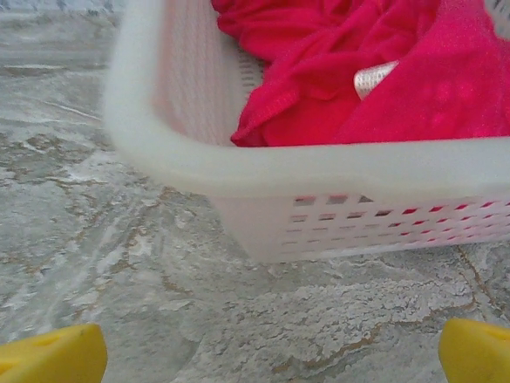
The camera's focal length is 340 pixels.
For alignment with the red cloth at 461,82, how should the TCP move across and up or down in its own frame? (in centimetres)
Move 8.9cm to the right and 5.9cm up.
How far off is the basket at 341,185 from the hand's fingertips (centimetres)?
Close to 4.7cm.
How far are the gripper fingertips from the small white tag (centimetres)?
It's 13.7cm.
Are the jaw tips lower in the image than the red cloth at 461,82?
Yes.
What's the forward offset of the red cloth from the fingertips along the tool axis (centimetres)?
About 9.8cm, forward only.
